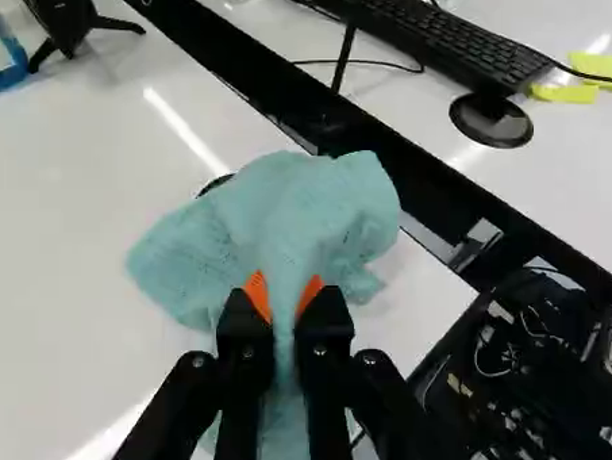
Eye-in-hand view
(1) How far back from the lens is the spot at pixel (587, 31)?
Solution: 501 mm.
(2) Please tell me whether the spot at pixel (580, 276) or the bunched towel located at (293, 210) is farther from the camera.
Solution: The spot at pixel (580, 276).
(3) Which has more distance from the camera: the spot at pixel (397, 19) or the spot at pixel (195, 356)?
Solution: The spot at pixel (397, 19).
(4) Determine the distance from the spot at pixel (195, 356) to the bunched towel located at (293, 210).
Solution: 88 mm.
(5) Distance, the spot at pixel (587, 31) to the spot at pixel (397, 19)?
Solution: 324 mm.
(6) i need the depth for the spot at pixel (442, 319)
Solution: 251 mm.
